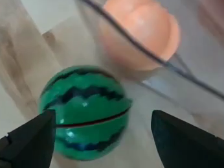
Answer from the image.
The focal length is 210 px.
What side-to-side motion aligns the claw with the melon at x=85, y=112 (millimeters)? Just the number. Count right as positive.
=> -10
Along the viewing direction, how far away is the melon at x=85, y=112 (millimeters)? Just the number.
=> 119
